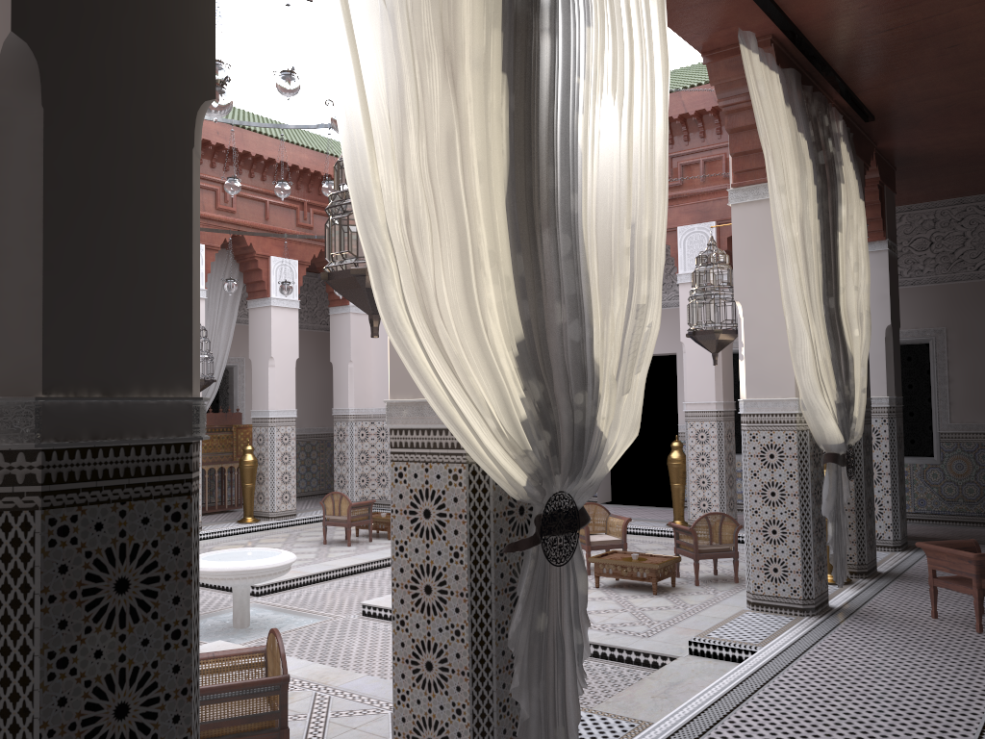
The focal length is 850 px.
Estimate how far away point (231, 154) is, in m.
3.996
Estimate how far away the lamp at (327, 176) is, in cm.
412.0
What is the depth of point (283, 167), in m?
4.074
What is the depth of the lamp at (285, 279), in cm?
492.5
